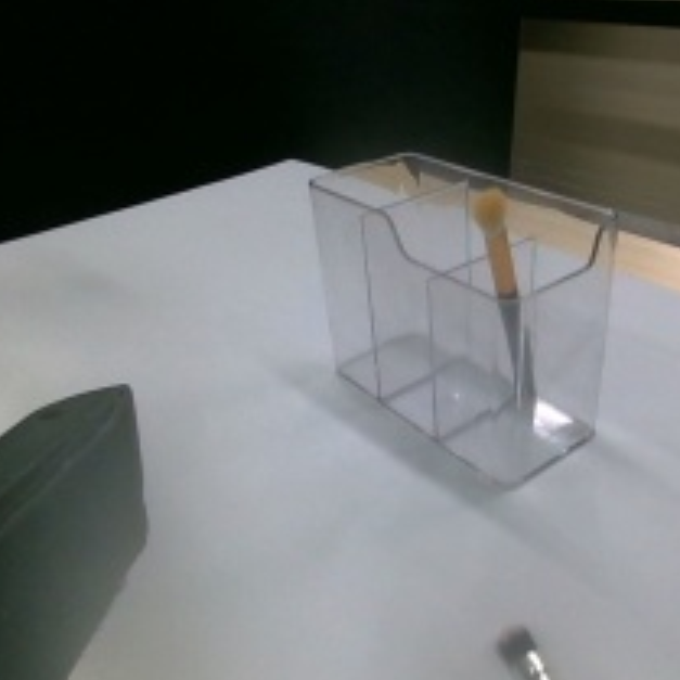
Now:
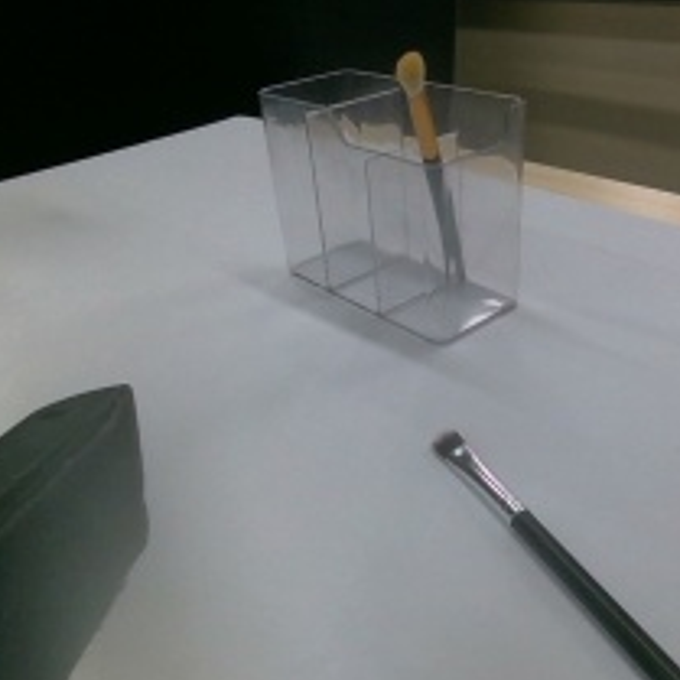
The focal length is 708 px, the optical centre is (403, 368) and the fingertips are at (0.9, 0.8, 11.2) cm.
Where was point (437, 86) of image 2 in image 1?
[509, 182]
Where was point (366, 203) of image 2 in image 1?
[425, 308]
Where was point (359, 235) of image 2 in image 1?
[414, 327]
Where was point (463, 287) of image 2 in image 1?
[533, 409]
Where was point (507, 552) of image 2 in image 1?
out of view
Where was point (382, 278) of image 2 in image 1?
[439, 387]
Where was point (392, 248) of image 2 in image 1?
[450, 347]
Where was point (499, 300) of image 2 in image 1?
[574, 429]
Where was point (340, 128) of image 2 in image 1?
[398, 233]
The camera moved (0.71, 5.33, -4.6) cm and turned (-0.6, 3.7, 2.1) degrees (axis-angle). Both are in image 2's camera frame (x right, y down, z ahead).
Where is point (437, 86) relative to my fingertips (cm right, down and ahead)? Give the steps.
Match in image 1: (509, 182)
Lens distortion: small
Without the rotation = (509, 182) rotated by (0.6, -3.7, -2.1) degrees = (456, 173)
Parallax in y = 173 - 86 = 87 px
Pixels from centre = 173 - 368 = -195 px
Depth = (focal length · move down - pixels from centre · move ahead) / parallax = (708 · 5.33 - (-195) · (-4.6)) / 87 = (3773.64 - 897) / 87 = 2876.64 / 87 = 33.1 cm
Right of the camera = (x - centre x) · depth / focal length = (437 - 403) · 33.1 / 708 = 1.6 cm
Down from the camera = (y - centre y) · depth / focal length = (86 - 368) · 33.1 / 708 = -13.2 cm
From the fingertips = (right, down, depth) - fingertips = (1.6, -13.2, 33.1) - (0.9, 0.8, 11.2) = (0.7, -14.0, 21.9) cm
Between the fingers? no
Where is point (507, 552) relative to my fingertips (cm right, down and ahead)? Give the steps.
Match in image 1: out of view, so can't triangulate
Depth by eye ≈ 22.1 cm
Right of the camera = (x - centre x) · depth / focal length = (507 - 403) · 22.1 / 708 = 3.2 cm
Down from the camera = (y - centre y) · depth / focal length = (552 - 368) · 22.1 / 708 = 5.7 cm
From the fingertips = (right, down, depth) - fingertips = (3.2, 5.7, 22.1) - (0.9, 0.8, 11.2) = (2.3, 4.9, 10.9) cm
Between the fingers? no
